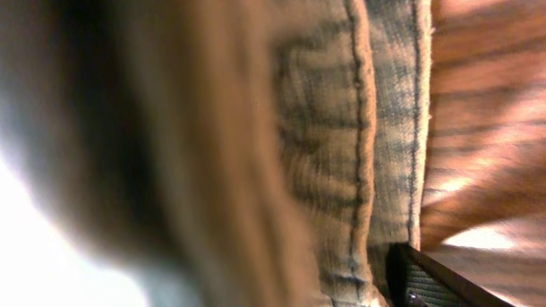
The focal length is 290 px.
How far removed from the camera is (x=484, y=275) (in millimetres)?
85

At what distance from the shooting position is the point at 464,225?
0.08 metres

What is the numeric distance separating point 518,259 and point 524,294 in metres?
0.01

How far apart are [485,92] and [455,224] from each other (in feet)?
0.13

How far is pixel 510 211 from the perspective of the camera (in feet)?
0.25

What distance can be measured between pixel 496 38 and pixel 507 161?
3.1 cm

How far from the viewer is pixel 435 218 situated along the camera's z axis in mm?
86

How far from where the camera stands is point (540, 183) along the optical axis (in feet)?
0.23

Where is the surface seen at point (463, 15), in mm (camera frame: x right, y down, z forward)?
(45, -32, 67)

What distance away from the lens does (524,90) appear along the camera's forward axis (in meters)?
0.07

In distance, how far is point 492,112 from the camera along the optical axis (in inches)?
2.76

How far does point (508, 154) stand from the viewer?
0.07m

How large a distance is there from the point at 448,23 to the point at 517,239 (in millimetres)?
60

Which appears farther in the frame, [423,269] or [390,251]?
[390,251]

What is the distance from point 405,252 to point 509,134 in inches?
1.63

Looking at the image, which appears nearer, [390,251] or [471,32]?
[471,32]

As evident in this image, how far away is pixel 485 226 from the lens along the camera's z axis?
81 millimetres

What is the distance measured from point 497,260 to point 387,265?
3.0 centimetres

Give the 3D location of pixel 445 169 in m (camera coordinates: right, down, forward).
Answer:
(0.047, 0.004, 0.079)

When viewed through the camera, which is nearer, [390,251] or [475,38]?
[475,38]

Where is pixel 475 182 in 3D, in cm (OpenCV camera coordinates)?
(5.4, 0.8, 7.7)
